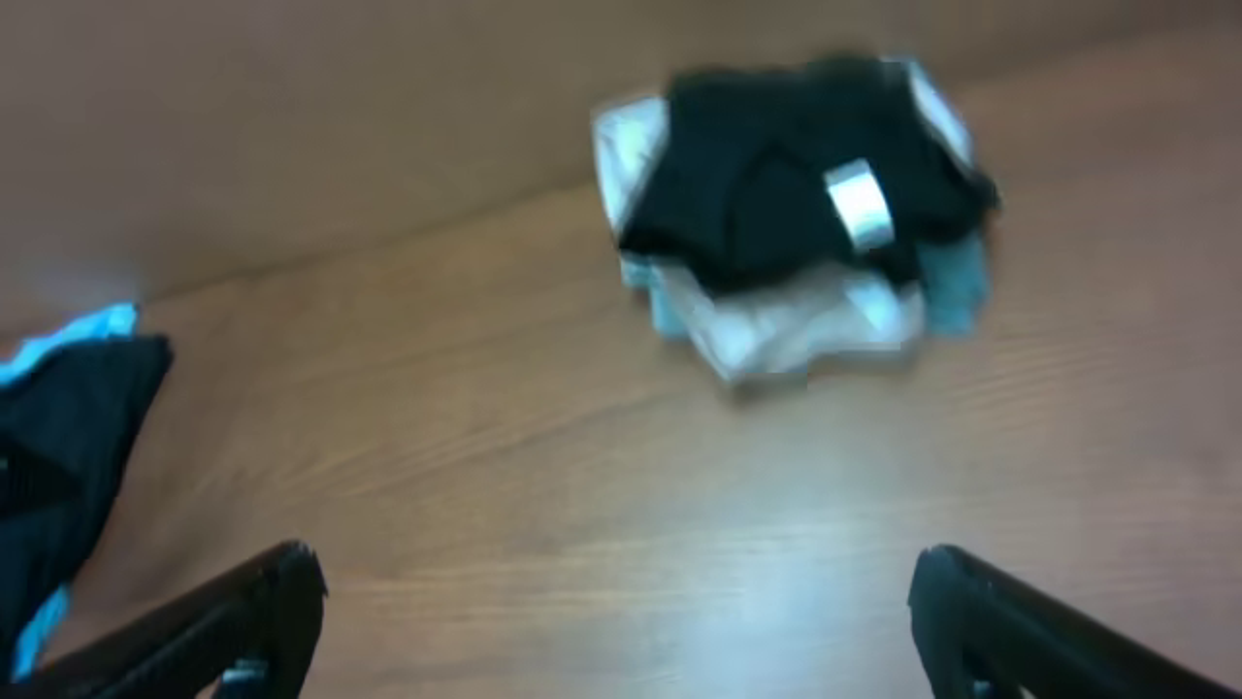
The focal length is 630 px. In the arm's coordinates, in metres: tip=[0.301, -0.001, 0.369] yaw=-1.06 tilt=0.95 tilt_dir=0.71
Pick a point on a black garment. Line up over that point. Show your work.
Black garment: at (734, 214)
Going straight down, the gripper lands at: (770, 660)
Offset right in the picture ≈ 0.013 m (as if seen from straight overhead; perspective puts the point's pixel left of the landing spot)
Offset up in the picture ≈ 0.256 m
Picture right, in the arm's axes = (cos(yaw), sin(yaw)) = (cos(-1.06), sin(-1.06)) = (0.489, -0.872)
Picture up, in the arm's axes = (-sin(yaw), cos(yaw)) = (0.872, 0.489)
Move = offset right * picture right + offset up * picture up = 0.013 * (0.489, -0.872) + 0.256 * (0.872, 0.489) = (0.230, 0.114) m
Target = tip + move = (0.301, -0.001) + (0.230, 0.114) = (0.531, 0.113) m
Length of the move = sqrt(0.230^2 + 0.114^2) = 0.257 m
Lined up to begin with (within 0.02 m)? 0.257 >= 0.02, so no
